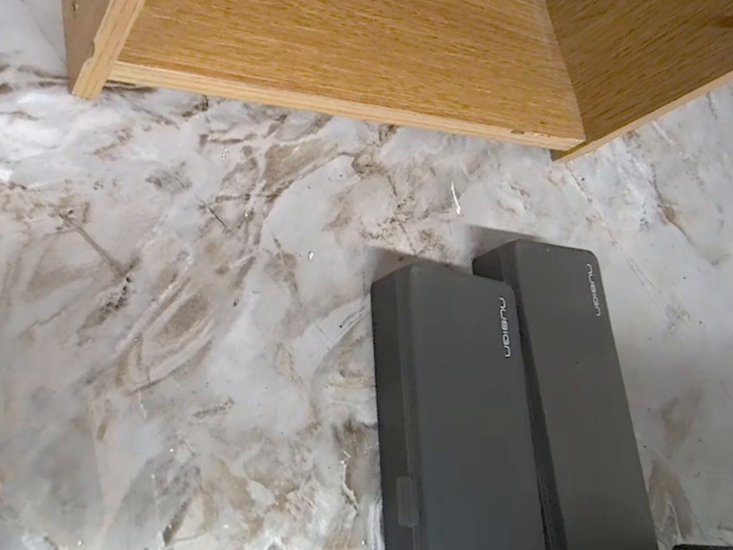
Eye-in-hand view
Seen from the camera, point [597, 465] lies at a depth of 32.9 cm.
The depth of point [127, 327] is 21.2 cm.
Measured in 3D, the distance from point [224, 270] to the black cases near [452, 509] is 13.2 cm.
